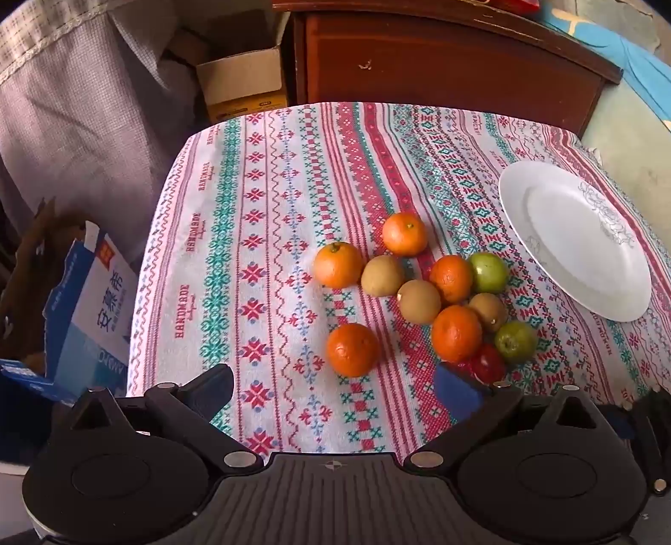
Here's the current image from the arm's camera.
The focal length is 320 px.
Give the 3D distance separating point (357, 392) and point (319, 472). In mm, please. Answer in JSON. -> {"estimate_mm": 125}
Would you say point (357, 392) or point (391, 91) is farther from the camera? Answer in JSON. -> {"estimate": "point (391, 91)"}
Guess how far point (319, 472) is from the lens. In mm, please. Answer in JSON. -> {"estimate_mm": 52}
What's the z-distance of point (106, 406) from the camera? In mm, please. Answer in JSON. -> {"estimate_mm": 63}
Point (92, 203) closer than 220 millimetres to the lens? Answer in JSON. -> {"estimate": false}
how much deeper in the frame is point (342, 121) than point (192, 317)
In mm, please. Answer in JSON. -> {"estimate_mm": 127}
